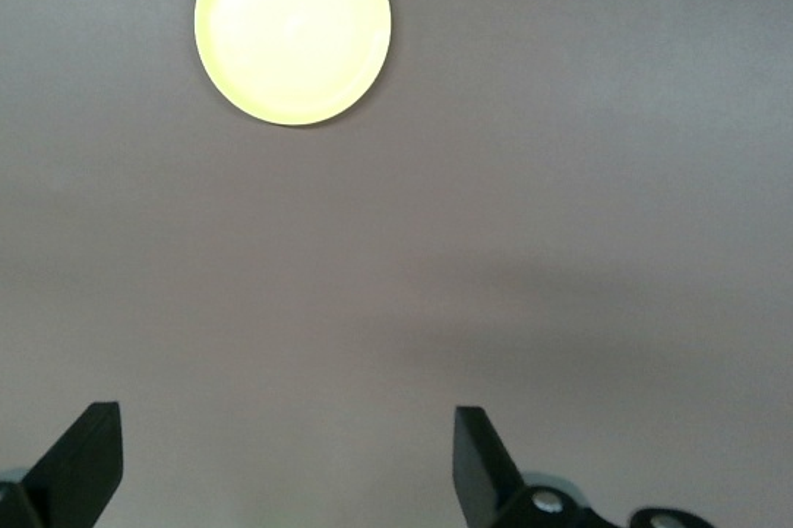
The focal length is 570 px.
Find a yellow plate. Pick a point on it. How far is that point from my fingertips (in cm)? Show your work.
Where the fingertips would meet: pixel (294, 420), depth ≈ 16.4 cm
Yellow plate: pixel (293, 21), depth ≈ 54.3 cm
Ahead = object depth - fingertip depth = 54.3 - 16.4 = 37.9 cm
Right of the fingertips ≈ -2.6 cm
Down from the fingertips ≈ -24.5 cm
Total distance = √(ahead² + right² + down²) = √(37.9² + (-2.6)² + (-24.5)²) = 45.2 cm
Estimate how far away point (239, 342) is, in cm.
61.5
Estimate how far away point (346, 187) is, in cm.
57.8
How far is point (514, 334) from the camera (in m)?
0.603
